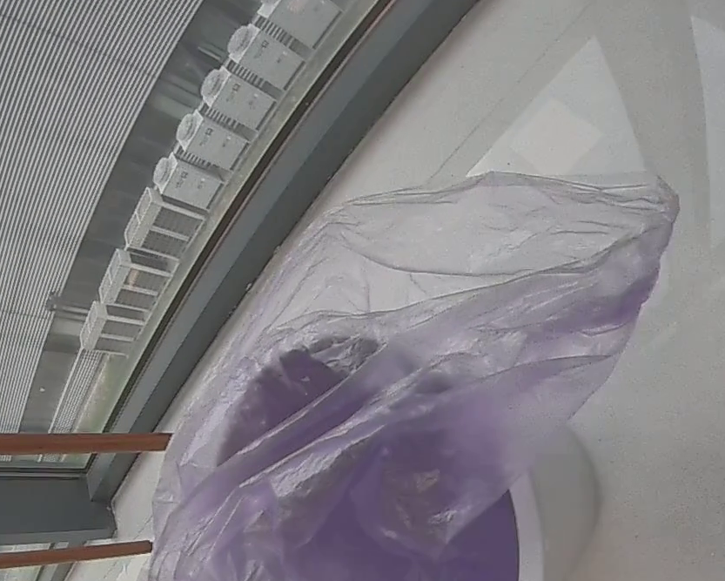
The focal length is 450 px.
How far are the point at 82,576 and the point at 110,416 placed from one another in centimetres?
60.1

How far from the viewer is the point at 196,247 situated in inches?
27.23

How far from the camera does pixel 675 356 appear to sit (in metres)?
0.314

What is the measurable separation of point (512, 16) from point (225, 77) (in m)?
0.349

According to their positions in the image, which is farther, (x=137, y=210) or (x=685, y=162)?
(x=137, y=210)

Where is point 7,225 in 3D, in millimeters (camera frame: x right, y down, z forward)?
(-482, -117, 522)

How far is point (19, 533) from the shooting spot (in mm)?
646

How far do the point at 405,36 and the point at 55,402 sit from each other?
85.5cm

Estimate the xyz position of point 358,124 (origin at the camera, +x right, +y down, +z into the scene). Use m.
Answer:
(-0.003, -0.212, 0.578)

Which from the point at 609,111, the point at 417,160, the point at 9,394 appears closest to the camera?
the point at 609,111

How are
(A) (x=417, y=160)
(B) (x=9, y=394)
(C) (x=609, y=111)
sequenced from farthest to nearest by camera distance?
1. (B) (x=9, y=394)
2. (A) (x=417, y=160)
3. (C) (x=609, y=111)

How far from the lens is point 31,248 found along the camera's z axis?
56.1cm

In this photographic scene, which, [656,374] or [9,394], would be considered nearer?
[656,374]

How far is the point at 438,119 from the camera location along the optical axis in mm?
525

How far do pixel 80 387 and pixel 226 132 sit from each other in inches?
21.57

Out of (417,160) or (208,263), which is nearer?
(417,160)

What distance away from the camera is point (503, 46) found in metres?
0.489

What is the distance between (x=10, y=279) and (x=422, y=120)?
616 mm

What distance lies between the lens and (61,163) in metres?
0.519

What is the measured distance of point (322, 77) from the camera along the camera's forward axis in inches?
23.40

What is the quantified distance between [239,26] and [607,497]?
62.9 centimetres

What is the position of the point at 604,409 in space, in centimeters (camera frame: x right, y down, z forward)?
(19.9, 8.7, 33.6)

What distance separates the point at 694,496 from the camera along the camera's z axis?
0.272 meters
